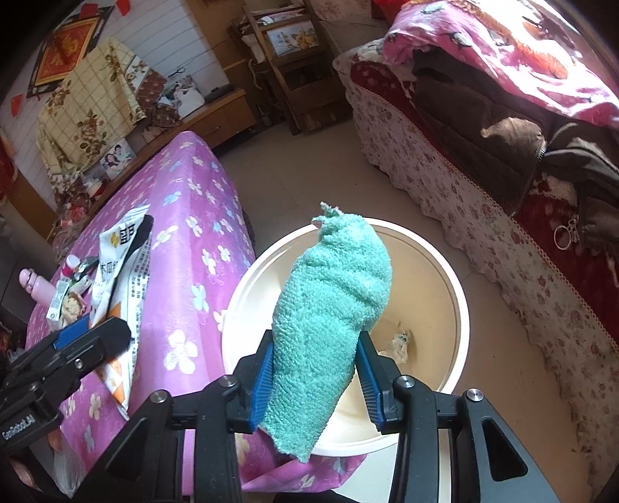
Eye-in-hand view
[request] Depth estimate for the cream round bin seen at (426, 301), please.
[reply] 27.5 centimeters
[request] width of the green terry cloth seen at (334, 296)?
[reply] 4.0 centimeters
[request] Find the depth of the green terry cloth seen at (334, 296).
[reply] 10.3 centimeters
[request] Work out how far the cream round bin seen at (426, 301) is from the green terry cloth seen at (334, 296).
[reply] 21.9 centimeters
